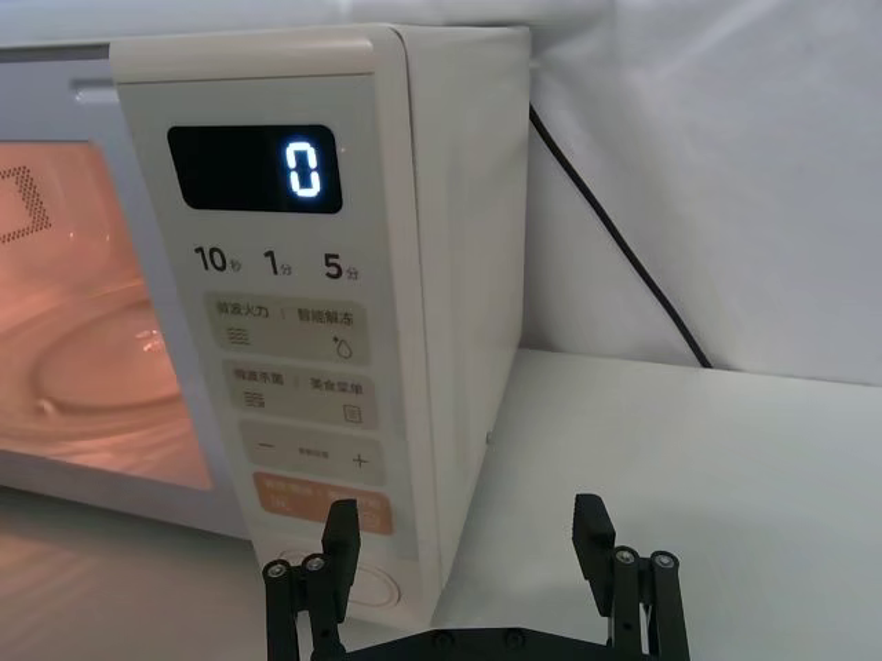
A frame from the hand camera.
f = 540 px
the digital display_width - 24 millimetres.
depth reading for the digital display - 156 millimetres.
